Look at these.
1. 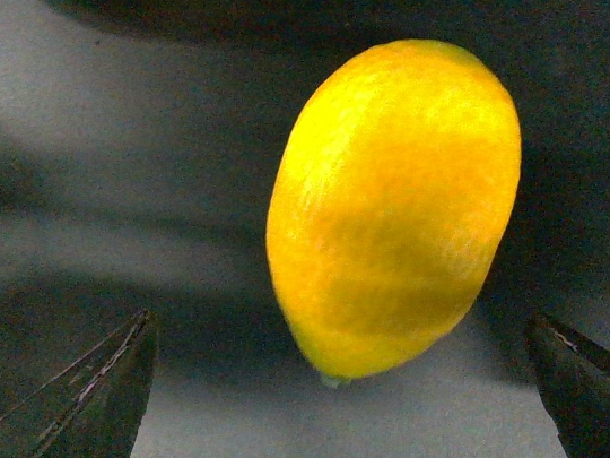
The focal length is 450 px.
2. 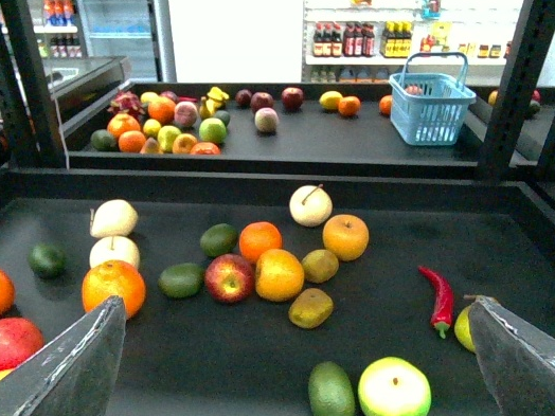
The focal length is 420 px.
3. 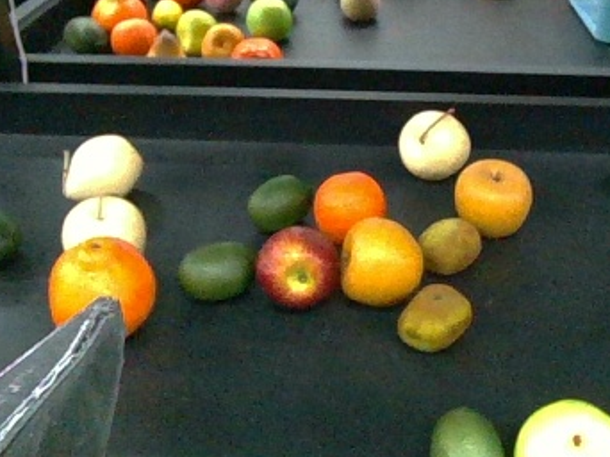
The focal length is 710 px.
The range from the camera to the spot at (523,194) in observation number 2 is 97 centimetres.
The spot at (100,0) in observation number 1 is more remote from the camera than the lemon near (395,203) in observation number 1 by 8 centimetres.
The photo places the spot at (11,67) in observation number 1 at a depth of 17 centimetres.
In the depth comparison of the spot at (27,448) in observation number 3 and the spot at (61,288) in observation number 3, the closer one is the spot at (27,448) in observation number 3.
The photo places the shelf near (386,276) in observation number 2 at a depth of 79 centimetres.
